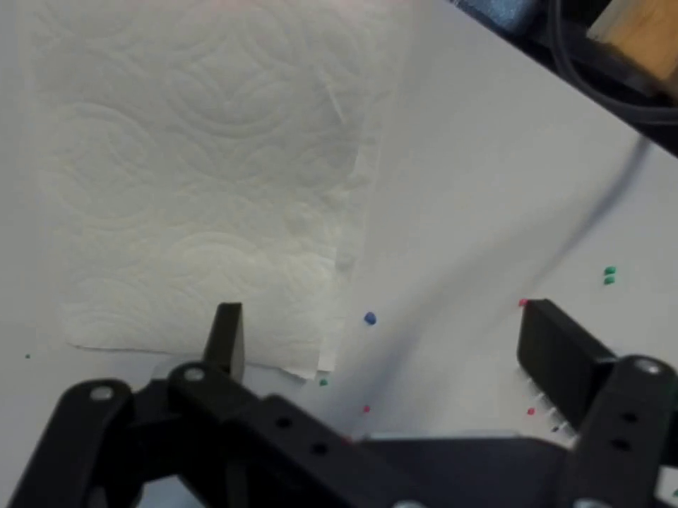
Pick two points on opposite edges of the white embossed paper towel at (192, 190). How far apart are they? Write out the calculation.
Physical span ≈ 14.7 cm
Edges: (42, 190), (364, 190)
Span in the image = 364 − 42 = 322 px
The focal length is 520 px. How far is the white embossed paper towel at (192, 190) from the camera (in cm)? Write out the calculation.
Depth = focal length × physical span / span in the image = 520 × 14.7 / 322 = 23.7 cm
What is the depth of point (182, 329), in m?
0.273
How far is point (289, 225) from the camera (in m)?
0.240
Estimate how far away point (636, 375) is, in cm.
11.2
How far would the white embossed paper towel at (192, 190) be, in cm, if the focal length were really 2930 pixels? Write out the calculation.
Depth = focal length × physical span / span in the image = 2930 × 14.7 / 322 = 133.8 cm
